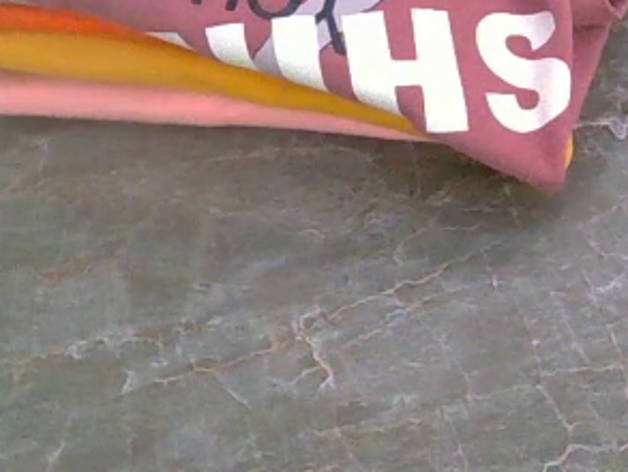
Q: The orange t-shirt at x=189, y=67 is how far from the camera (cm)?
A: 22.7
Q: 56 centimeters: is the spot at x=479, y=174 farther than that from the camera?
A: No
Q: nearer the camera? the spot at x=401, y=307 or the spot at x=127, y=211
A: spot at x=401, y=307
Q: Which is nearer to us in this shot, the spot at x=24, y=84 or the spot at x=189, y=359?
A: spot at x=189, y=359
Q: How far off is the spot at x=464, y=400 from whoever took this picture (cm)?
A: 19.1
